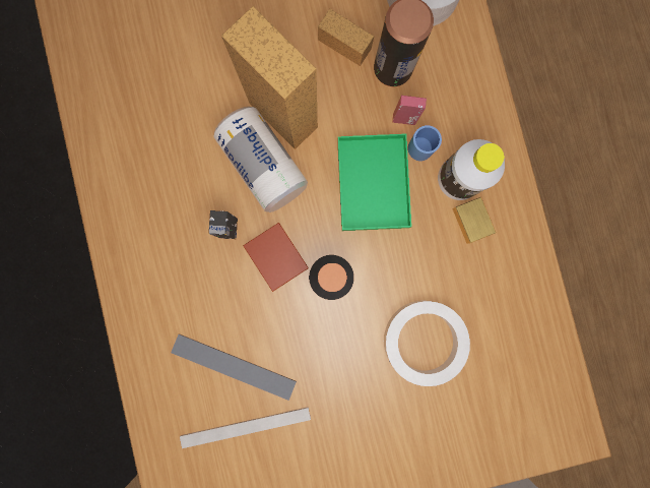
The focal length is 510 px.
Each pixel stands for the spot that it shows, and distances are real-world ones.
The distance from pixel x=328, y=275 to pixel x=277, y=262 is 0.15 metres.
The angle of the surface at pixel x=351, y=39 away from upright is 89°.
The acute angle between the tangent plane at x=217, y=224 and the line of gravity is 90°.
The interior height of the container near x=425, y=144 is 0.04 metres.
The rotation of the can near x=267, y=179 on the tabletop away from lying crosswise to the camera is 55°.
